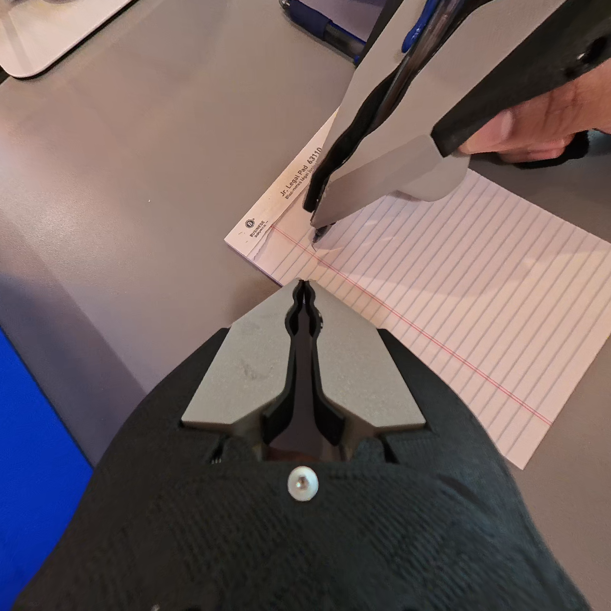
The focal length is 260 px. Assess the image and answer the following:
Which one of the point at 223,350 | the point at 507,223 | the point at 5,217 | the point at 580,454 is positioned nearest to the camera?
the point at 223,350

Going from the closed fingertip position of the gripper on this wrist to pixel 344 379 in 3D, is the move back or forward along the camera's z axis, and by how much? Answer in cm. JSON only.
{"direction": "back", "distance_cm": 7.6}

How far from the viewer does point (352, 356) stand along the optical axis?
0.084m

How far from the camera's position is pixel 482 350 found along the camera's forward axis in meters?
0.140

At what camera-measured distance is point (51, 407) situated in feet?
0.526

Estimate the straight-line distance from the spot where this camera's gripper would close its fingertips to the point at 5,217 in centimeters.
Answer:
24.5

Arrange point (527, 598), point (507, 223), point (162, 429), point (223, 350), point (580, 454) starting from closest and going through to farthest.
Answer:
point (527, 598) → point (162, 429) → point (223, 350) → point (580, 454) → point (507, 223)

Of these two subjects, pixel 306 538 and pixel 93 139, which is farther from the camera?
pixel 93 139

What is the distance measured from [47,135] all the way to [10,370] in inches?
7.63

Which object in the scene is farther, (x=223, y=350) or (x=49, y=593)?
(x=223, y=350)

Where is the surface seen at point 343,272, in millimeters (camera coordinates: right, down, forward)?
(23, -20, 158)

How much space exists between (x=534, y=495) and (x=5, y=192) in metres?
0.404

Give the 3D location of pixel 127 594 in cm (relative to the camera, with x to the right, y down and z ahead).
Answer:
(-2.6, 4.2, 3.8)

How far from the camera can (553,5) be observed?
0.069 m

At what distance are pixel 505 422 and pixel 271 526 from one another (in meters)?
0.140

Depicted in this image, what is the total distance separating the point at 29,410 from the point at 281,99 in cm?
26.0

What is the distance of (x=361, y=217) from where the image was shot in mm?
164

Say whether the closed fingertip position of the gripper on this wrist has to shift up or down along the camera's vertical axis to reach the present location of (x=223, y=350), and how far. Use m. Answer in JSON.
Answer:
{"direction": "down", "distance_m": 0.030}

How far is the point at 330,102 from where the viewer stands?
18.6cm

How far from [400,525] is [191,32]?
0.343m

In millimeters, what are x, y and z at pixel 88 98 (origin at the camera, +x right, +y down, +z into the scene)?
(-183, -175, 217)

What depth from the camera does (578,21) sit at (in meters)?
0.065

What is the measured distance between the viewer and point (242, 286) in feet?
0.539

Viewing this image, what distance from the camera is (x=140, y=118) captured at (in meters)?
0.205

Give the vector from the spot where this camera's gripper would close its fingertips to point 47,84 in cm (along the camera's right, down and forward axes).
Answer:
(-22.8, -18.1, 7.5)

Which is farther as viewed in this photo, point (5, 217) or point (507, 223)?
point (5, 217)

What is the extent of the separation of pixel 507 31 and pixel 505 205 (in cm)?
10.2
